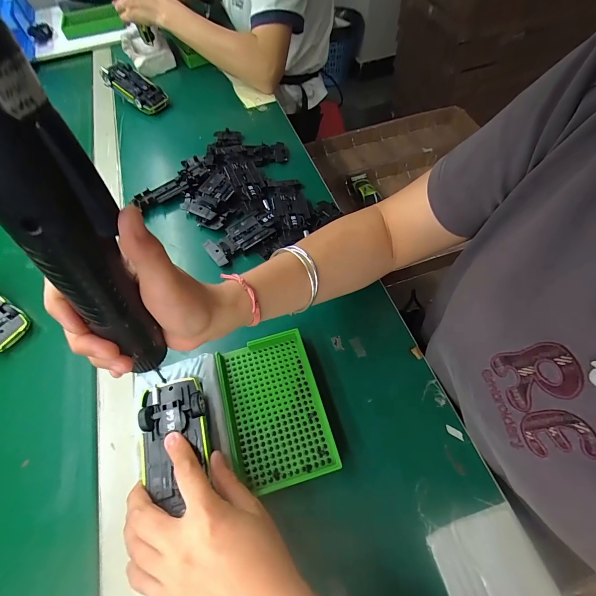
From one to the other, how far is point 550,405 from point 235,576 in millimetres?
221

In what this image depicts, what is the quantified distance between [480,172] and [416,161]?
62.4 cm

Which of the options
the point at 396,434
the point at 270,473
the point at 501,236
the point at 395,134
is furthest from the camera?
the point at 395,134

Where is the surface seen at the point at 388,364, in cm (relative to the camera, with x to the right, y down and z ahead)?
(9.7, 7.2, 34.1)

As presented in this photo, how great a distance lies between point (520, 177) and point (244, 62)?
1.807 feet

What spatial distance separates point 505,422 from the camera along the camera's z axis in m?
0.211

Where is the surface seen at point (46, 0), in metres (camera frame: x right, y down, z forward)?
(-0.647, -0.766, 0.817)

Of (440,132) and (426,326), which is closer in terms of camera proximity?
(426,326)

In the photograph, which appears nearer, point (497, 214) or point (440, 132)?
point (497, 214)

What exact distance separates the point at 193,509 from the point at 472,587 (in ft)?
0.746

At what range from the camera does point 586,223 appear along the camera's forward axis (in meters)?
0.180

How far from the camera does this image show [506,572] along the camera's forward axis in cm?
25.4

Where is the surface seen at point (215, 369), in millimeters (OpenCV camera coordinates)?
(-82, 71, 316)

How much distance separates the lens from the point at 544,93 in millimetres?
204

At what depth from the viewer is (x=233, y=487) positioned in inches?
9.65

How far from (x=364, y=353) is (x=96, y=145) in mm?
594

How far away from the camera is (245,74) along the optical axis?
594 mm

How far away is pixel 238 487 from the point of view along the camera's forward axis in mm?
246

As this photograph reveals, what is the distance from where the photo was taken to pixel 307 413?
0.307 m

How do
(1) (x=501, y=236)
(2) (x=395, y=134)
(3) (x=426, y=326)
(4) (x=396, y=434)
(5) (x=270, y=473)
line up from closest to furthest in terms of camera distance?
1. (1) (x=501, y=236)
2. (5) (x=270, y=473)
3. (4) (x=396, y=434)
4. (3) (x=426, y=326)
5. (2) (x=395, y=134)

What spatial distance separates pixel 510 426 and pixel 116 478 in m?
0.333

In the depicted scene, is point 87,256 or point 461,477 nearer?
point 87,256

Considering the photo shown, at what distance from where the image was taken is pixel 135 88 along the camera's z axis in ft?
1.984
